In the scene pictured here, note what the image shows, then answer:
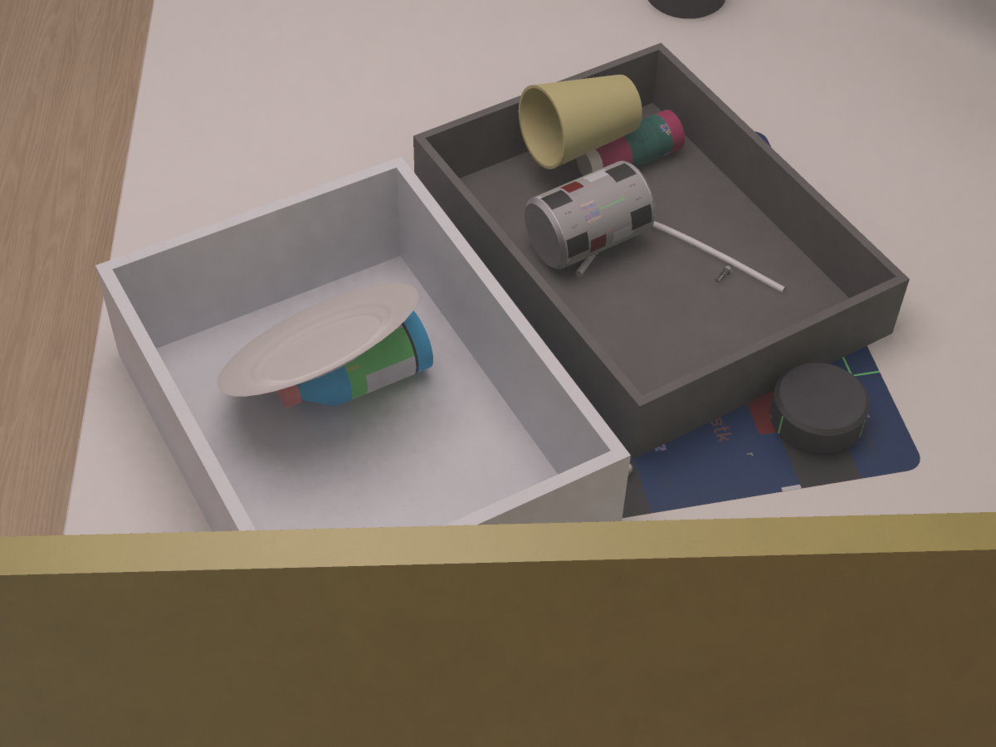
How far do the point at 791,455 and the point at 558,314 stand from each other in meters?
0.244

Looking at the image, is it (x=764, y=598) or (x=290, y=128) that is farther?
(x=290, y=128)

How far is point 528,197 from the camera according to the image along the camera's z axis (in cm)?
157.7

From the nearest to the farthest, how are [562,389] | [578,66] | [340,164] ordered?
1. [562,389]
2. [340,164]
3. [578,66]

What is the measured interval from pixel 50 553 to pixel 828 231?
98.4 cm

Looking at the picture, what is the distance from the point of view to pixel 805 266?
1.520 m

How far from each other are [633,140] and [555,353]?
0.280m

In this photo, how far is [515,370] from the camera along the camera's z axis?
134.7cm

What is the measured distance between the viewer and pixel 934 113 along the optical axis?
5.506ft

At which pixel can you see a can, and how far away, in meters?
(819, 407), 1.362 meters

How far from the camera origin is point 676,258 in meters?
1.523

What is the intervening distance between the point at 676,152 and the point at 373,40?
38.0cm

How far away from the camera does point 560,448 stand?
1319 millimetres

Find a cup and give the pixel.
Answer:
[580, 116]

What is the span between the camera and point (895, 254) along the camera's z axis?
1.537 m

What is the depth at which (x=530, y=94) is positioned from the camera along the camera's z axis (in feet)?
5.036

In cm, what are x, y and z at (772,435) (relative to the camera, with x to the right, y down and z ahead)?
(24.8, 5.6, 138.5)

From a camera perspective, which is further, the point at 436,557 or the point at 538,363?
the point at 538,363

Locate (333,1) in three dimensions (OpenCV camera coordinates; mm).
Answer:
(-192, -434, 1790)
